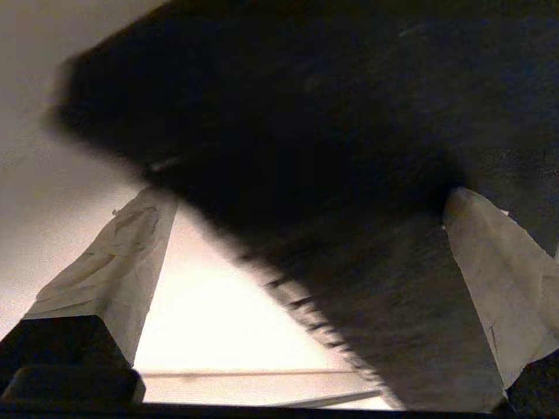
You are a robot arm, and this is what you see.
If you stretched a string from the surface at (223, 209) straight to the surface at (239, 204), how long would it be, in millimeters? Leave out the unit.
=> 7
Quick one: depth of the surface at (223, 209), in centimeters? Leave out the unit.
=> 16.6
